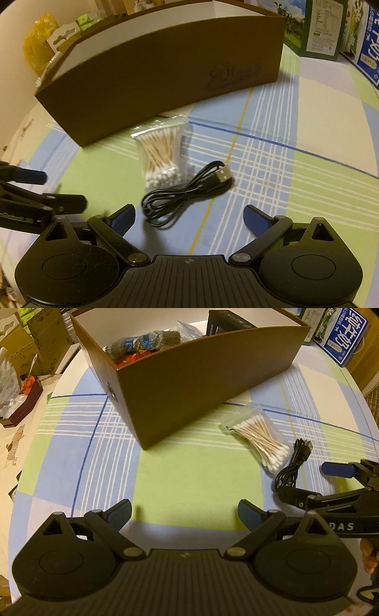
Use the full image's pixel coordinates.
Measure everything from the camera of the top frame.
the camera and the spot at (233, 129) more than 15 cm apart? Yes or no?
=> yes
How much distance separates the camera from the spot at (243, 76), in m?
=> It's 0.222 m away.
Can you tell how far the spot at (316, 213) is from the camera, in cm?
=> The spot at (316, 213) sits about 14.1 cm away.
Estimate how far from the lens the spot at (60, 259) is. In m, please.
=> Somewhere near 0.045 m.
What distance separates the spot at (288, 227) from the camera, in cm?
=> Around 7.6 cm.
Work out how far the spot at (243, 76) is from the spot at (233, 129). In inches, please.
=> Approximately 3.4 in.
